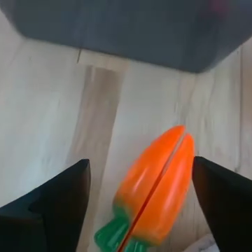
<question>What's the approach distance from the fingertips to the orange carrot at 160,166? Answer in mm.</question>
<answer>20 millimetres</answer>
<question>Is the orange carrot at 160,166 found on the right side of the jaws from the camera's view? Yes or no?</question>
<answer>yes</answer>
